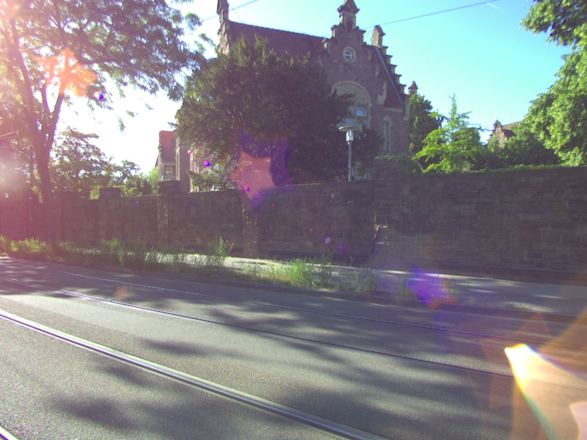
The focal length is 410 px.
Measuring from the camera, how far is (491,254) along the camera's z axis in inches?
357

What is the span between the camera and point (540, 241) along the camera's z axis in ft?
27.9

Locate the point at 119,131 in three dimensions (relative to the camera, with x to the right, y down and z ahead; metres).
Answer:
(-8.41, -4.15, 19.68)

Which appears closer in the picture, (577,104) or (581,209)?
(581,209)

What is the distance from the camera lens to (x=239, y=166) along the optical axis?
2572 centimetres

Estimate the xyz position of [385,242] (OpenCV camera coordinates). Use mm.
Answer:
(2325, 544, 10513)

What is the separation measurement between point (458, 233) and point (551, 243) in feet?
5.94

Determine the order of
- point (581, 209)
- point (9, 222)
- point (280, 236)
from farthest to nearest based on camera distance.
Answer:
point (9, 222) > point (280, 236) > point (581, 209)

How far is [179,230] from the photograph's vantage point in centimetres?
1578

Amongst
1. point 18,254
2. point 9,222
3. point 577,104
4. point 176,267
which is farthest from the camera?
point 9,222

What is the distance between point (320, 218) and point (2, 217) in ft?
85.4

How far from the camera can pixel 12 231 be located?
26448 mm

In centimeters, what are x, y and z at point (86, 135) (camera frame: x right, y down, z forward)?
(-2246, -896, 4406)

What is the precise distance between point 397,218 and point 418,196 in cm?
73

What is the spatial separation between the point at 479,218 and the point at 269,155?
13655 millimetres

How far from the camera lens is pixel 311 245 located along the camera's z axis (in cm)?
1199

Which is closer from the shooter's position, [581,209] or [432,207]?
[581,209]

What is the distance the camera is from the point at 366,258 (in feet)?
35.7

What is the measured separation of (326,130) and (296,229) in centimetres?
666

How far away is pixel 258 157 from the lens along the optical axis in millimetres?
20761

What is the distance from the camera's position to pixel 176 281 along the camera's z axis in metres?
10.1

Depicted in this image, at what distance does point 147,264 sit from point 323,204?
5.11 meters

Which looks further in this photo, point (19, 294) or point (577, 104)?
point (577, 104)
